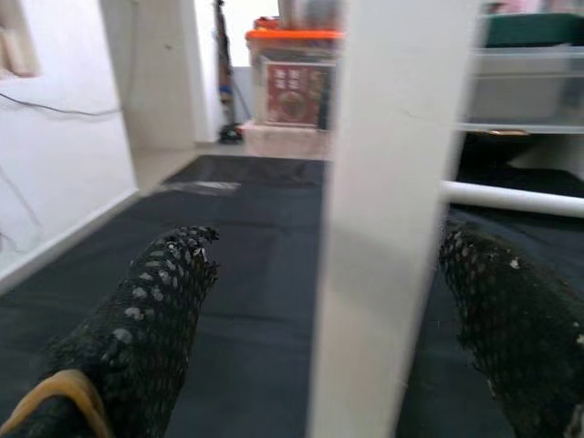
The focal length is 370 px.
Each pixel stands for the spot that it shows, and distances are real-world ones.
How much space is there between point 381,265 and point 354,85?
5.9 cm

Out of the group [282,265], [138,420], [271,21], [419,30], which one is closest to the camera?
[138,420]

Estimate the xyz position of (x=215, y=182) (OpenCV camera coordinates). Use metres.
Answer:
(-0.149, -0.062, 0.721)

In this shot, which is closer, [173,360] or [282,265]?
[173,360]

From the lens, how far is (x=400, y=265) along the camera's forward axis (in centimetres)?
12.3

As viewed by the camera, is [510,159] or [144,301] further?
[510,159]

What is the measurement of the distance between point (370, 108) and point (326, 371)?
108 mm

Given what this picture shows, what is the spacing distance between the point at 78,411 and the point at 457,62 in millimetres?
107

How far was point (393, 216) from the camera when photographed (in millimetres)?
116

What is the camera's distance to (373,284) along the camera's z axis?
12.9cm

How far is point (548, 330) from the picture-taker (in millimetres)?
63

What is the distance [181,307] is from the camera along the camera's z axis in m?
0.075

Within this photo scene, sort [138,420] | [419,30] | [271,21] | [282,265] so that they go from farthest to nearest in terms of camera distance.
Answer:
1. [271,21]
2. [282,265]
3. [419,30]
4. [138,420]

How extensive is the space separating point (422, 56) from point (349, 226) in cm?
5.4

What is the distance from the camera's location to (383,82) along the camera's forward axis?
10.1 cm

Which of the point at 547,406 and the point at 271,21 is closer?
the point at 547,406

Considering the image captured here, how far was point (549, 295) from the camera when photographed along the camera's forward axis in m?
0.065

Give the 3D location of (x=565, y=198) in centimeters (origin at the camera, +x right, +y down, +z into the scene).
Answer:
(42.8, -2.5, 57.6)

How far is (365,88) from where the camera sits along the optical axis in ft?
0.339

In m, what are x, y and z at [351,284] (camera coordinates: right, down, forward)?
(0.021, 0.025, 0.131)

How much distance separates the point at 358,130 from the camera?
0.109 m

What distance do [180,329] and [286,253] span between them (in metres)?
0.399
